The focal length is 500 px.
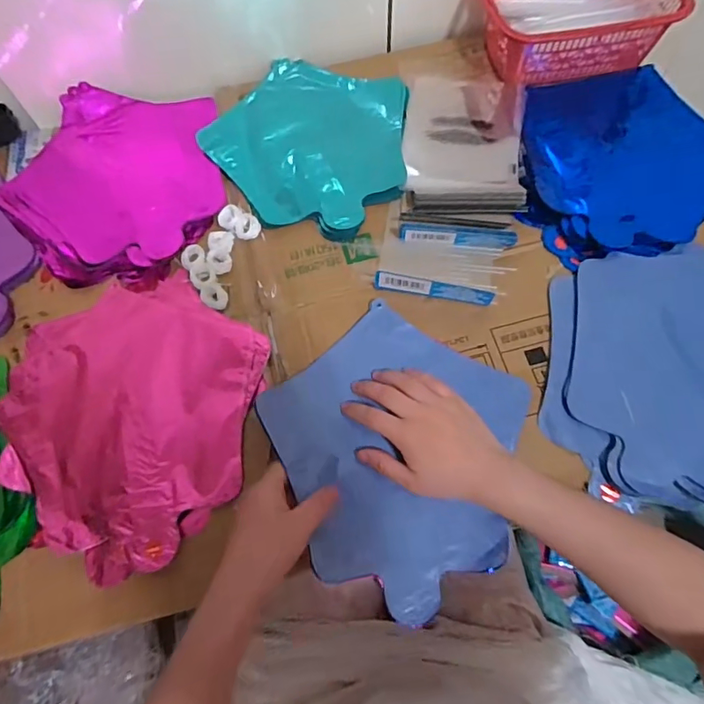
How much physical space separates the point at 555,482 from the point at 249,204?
1.336ft

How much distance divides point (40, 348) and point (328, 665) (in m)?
0.427

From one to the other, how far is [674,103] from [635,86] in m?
0.048

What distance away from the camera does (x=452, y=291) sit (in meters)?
0.480

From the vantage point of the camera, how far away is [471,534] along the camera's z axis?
0.421 m

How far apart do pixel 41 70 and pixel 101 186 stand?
0.481 ft

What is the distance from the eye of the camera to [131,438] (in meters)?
0.446

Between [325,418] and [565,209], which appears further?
[565,209]

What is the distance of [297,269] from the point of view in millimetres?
518

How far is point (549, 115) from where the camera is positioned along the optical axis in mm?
581

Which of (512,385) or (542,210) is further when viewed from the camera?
(542,210)

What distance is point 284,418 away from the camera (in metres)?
0.440

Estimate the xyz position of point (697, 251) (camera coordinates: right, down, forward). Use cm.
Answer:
(34.2, -9.9, 50.1)

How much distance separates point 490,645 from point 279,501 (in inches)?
11.47

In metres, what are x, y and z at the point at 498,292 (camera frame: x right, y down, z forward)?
(0.145, -0.059, 0.498)

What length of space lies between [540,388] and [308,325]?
22.6cm

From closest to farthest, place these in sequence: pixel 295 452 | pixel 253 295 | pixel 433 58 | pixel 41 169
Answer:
pixel 295 452
pixel 253 295
pixel 41 169
pixel 433 58

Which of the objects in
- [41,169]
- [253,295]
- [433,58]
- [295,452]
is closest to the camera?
[295,452]

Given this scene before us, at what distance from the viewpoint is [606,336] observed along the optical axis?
0.475 m

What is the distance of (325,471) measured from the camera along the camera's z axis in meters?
0.432

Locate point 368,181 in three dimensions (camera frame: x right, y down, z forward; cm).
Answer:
(1.7, -18.3, 53.9)

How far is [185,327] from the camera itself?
48.8cm

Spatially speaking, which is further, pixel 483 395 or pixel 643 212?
pixel 643 212
